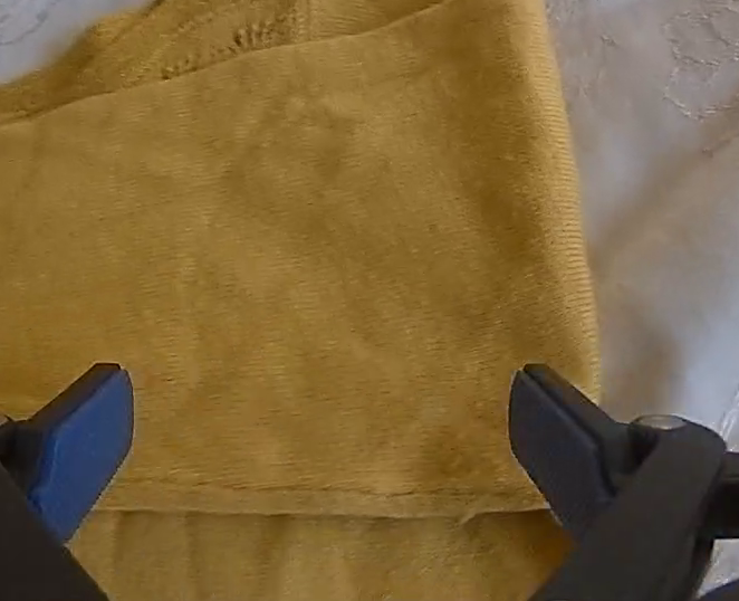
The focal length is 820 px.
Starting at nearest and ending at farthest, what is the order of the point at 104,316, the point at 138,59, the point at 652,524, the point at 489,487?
the point at 652,524, the point at 489,487, the point at 104,316, the point at 138,59

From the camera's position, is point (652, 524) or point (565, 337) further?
point (565, 337)

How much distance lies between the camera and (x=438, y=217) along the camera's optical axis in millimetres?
210

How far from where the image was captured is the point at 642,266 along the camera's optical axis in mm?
201

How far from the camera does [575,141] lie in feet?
0.721

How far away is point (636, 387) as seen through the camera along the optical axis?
0.190m

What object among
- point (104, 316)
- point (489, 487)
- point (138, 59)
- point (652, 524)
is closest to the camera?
point (652, 524)

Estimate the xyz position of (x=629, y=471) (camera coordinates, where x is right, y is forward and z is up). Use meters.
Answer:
(0.032, 0.098, -0.021)

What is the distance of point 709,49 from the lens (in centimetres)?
21.7

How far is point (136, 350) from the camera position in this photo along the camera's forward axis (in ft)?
0.673

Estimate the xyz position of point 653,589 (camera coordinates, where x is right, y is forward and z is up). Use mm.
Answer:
(24, 66, -25)

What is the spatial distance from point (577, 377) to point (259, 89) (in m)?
0.119

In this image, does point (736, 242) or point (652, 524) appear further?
point (736, 242)

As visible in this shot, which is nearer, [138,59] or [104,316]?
[104,316]

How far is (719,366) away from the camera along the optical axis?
0.188m

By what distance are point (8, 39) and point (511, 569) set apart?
0.230m

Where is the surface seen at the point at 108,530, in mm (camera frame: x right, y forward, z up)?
(-61, 188, -56)

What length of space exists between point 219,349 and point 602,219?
103 mm

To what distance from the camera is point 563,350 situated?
192mm

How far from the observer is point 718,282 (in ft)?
0.632

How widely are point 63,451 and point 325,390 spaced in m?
0.098

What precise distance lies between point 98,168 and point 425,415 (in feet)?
0.381
